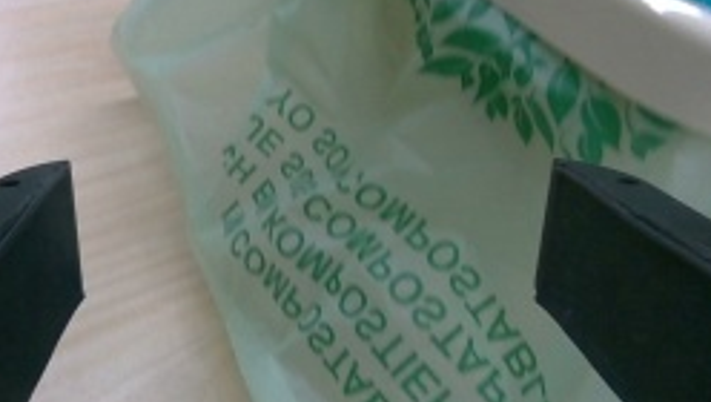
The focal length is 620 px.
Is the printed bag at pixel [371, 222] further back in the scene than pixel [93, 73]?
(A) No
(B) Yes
A
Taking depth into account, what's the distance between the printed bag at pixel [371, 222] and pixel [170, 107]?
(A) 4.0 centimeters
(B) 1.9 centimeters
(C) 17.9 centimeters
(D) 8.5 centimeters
D
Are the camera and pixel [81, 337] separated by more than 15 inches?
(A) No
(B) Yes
A
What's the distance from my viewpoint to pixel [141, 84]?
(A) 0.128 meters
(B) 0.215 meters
B
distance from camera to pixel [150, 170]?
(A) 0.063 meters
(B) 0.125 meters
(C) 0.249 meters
C
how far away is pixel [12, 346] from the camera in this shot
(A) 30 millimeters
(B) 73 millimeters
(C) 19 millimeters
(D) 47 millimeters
B
